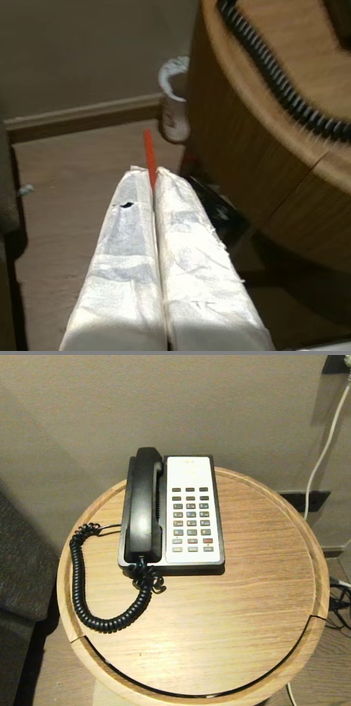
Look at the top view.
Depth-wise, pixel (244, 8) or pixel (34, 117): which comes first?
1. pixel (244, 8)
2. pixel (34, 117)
1. pixel (244, 8)
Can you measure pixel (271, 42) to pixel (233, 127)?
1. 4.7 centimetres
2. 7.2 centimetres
2. 7.2 centimetres
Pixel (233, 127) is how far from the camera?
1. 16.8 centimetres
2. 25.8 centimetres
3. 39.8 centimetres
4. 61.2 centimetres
3. 39.8 centimetres
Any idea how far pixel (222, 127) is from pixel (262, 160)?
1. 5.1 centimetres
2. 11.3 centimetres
1. 5.1 centimetres
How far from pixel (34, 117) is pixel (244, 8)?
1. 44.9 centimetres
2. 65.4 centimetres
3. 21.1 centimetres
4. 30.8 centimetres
2. 65.4 centimetres
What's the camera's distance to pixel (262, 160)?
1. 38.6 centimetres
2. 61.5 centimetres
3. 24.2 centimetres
1. 38.6 centimetres
